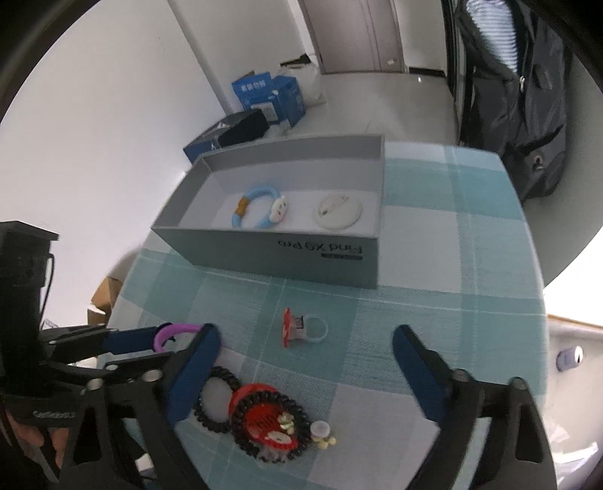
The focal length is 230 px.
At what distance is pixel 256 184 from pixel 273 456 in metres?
0.231

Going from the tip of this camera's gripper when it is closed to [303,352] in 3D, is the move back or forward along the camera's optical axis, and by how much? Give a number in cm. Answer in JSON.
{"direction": "forward", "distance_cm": 1.9}

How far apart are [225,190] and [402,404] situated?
25.8cm

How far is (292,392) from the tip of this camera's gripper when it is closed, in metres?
0.051

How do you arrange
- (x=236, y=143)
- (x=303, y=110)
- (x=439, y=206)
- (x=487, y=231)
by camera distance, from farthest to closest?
1. (x=303, y=110)
2. (x=236, y=143)
3. (x=439, y=206)
4. (x=487, y=231)

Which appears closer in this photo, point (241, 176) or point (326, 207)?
point (326, 207)

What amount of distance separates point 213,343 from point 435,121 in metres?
1.382

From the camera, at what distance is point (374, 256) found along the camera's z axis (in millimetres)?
118

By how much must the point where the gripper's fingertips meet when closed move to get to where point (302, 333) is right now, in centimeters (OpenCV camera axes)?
(-0.5, 1.2, 2.0)

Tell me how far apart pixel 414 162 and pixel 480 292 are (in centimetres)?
14.6

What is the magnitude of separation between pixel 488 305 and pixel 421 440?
99mm

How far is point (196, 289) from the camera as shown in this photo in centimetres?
19.8

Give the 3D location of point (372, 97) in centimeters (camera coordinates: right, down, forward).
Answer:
(42.9, -110.3, 123.8)

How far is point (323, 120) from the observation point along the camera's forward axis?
115.7 cm

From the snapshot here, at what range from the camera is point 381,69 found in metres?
1.550

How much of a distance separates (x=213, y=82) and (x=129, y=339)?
1333 millimetres

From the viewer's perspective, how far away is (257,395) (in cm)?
12.5

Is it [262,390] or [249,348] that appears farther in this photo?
[249,348]

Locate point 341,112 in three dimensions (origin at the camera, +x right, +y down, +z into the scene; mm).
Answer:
(197, -889, 1176)

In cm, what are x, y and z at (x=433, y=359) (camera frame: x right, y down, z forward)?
(5.1, 3.9, 7.8)

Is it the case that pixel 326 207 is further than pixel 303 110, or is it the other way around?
pixel 303 110

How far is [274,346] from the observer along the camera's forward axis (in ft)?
0.507

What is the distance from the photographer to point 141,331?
14.3 cm

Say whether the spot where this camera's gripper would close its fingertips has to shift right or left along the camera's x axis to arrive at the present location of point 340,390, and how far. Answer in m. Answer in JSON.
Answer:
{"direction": "right", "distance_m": 0.019}

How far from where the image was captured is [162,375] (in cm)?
6.4

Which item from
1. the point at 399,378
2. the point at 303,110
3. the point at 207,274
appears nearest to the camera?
the point at 399,378

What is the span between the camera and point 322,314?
0.518ft
